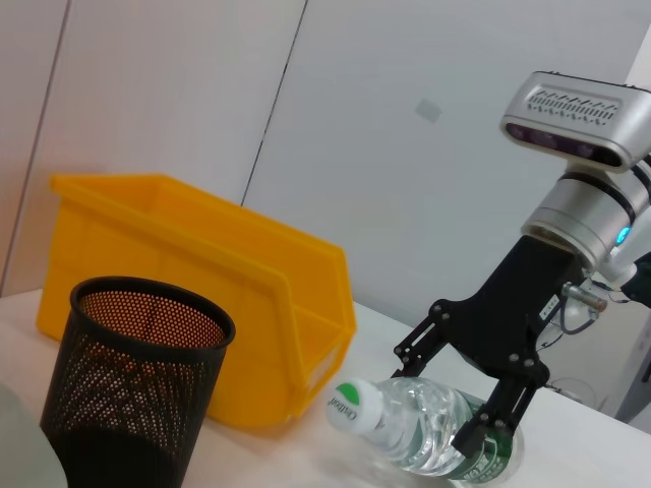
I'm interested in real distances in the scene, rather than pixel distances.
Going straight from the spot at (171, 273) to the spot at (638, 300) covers 68.6 inches.
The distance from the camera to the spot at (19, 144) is 18.0 inches.
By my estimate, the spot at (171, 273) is 16.4 inches from the camera.
